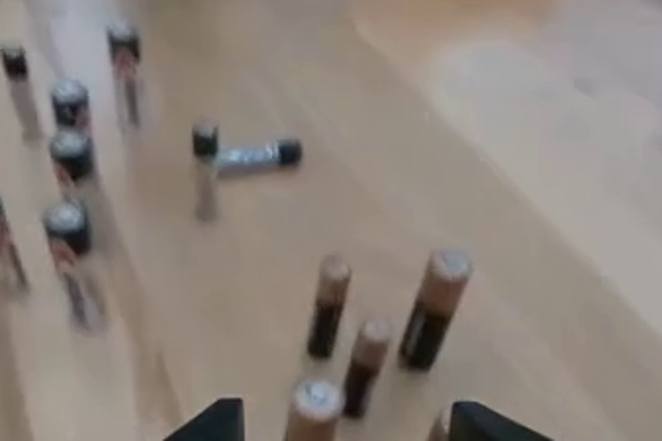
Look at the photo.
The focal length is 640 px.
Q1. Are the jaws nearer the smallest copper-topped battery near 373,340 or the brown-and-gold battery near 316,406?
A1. The brown-and-gold battery.

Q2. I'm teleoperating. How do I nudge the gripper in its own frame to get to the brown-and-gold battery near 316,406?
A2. Left 0.4 cm / down 2.2 cm / forward 4.5 cm.

